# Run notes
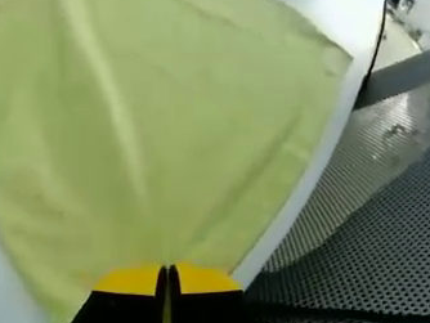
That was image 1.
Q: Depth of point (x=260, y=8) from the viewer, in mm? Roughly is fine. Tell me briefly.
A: Close to 258 millimeters.
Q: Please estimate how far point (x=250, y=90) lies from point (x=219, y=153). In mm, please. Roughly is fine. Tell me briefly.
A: Around 61 millimeters.
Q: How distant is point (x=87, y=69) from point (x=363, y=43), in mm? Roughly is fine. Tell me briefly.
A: About 389 millimeters apart.
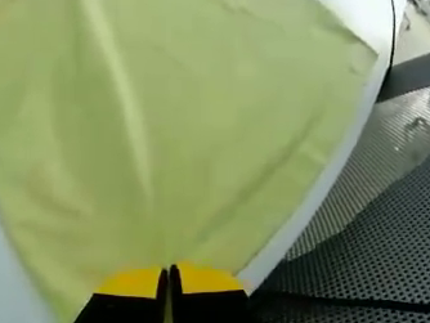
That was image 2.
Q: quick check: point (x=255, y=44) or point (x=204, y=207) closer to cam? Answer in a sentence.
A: Point (x=204, y=207) sits closer.
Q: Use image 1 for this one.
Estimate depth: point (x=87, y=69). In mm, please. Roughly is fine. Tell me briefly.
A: Looks like 147 millimeters.
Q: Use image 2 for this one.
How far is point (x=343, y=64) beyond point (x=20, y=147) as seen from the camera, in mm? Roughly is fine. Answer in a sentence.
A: I'd say 113 millimeters.
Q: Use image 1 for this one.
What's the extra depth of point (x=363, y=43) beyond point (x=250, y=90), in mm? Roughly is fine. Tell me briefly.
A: Approximately 155 millimeters.
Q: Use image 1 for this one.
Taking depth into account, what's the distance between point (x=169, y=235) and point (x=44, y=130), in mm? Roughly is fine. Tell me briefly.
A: 85 millimeters
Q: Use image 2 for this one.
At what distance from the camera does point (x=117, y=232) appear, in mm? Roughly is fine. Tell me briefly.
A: Looks like 119 millimeters.
